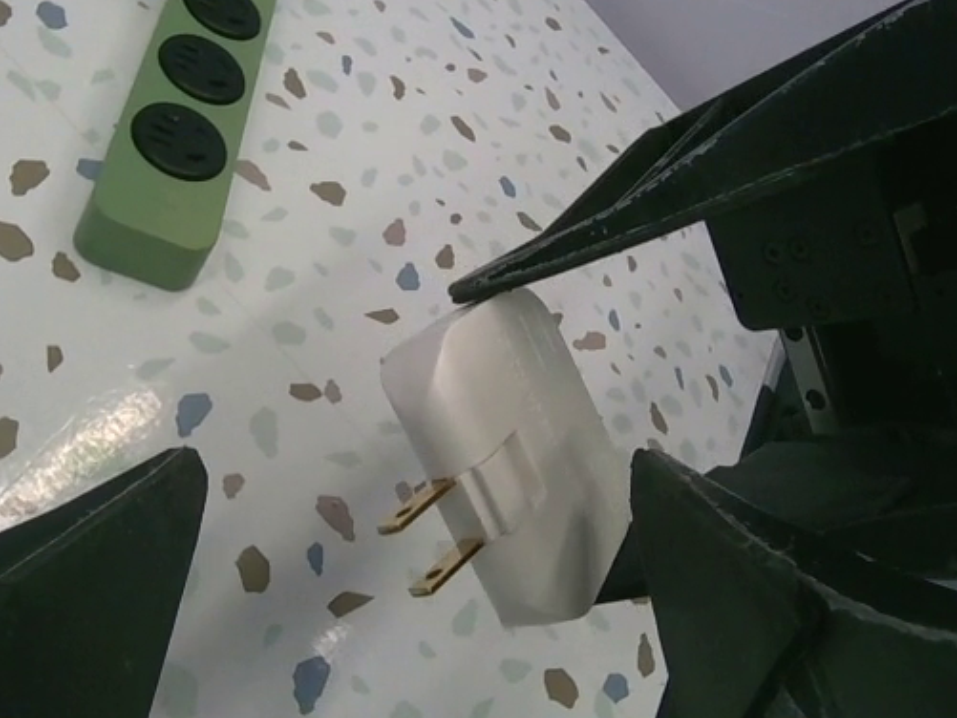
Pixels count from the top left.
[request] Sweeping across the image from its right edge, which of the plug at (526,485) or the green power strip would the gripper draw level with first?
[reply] the plug
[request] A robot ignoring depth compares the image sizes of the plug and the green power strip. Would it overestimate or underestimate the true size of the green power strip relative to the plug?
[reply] underestimate
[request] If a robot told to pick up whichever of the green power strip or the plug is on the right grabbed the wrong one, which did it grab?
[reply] the green power strip
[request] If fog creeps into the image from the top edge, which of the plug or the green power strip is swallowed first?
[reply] the green power strip
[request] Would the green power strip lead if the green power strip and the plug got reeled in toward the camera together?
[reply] no
